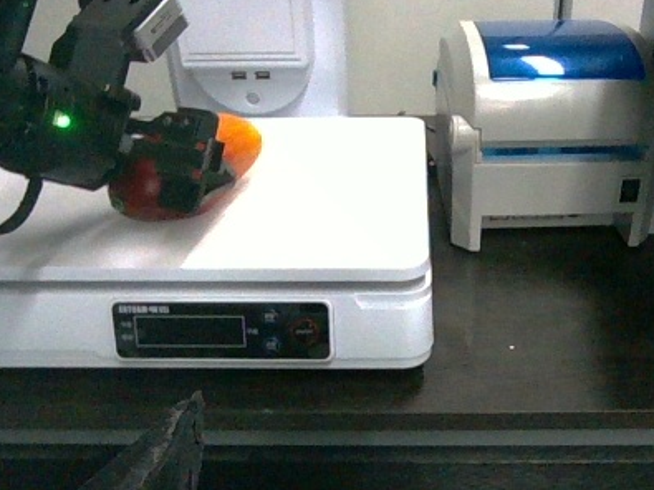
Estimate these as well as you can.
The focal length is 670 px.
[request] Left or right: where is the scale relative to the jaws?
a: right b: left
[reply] b
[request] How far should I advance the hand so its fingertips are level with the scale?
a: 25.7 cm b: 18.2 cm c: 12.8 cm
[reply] a
